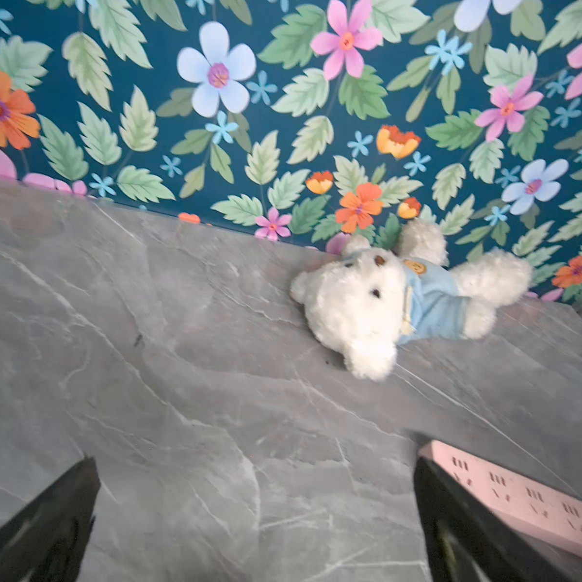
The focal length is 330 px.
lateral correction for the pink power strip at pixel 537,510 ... right 27 cm
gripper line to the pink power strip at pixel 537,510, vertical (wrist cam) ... down 24 cm
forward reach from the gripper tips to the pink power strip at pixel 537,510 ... 13 cm
